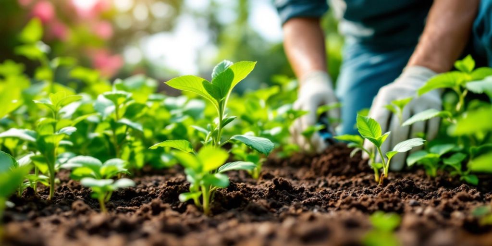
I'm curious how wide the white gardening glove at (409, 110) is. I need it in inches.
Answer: 5 inches
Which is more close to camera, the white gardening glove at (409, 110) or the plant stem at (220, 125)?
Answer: the plant stem
